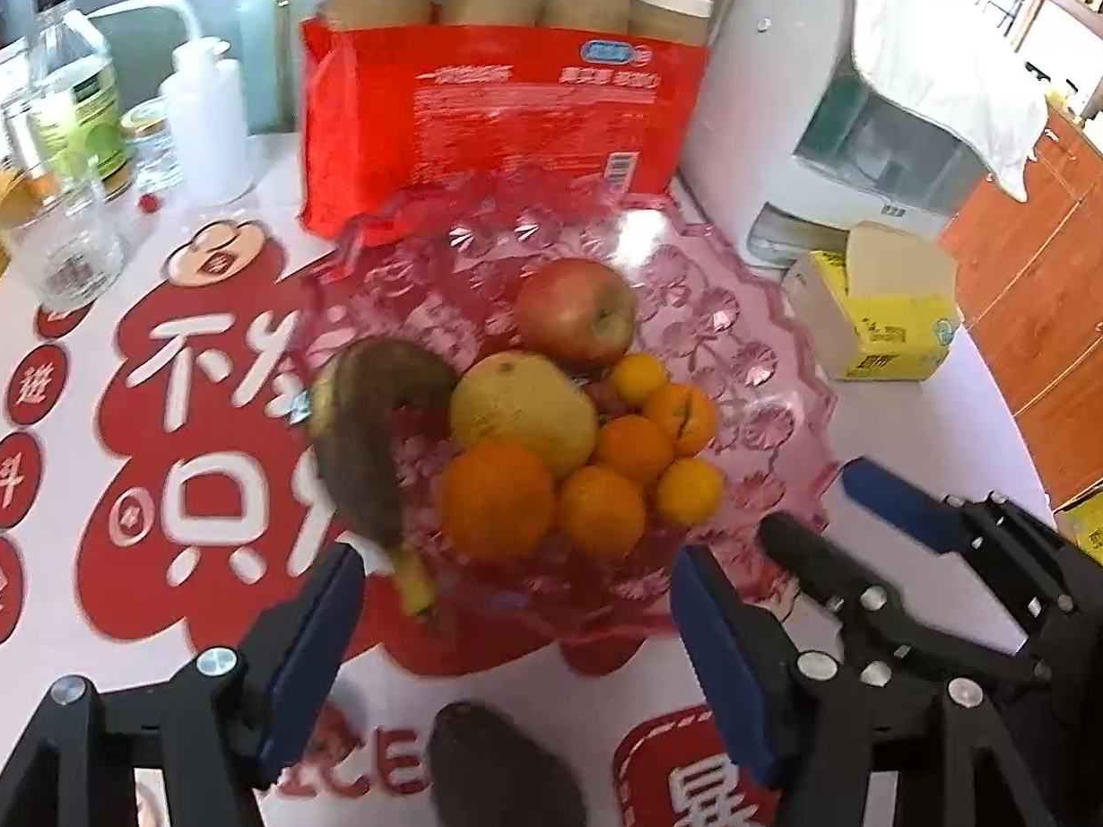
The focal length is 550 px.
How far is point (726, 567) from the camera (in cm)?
21.5
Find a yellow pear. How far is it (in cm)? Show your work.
Pixel: (523, 412)
Opposite edges: (456, 385), (597, 434)
Span in the image = sqrt((597 - 456)**2 + (434 - 385)**2) = 149 px
Physical span ~ 6.3 cm
Distance = focal length * physical span / span in the image = 550 * 6.3 / 149 = 23.3 cm
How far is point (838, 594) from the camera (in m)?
0.129
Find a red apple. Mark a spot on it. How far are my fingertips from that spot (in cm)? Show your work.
Where the fingertips would meet: pixel (509, 557), depth ~ 13.1 cm
Red apple: pixel (574, 310), depth ~ 27.8 cm
Forward = object depth - fingertip depth = 27.8 - 13.1 = 14.7 cm
Right of the fingertips ~ 3.3 cm
Down from the fingertips ~ -8.8 cm
Straight-line distance = sqrt(forward**2 + right**2 + down**2) = sqrt(14.7**2 + 3.3**2 + (-8.8)**2) = 17.4 cm
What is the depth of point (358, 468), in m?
0.167
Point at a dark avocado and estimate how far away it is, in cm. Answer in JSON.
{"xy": [504, 788], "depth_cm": 16.5}
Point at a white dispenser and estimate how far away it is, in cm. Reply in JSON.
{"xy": [810, 75], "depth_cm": 26.9}
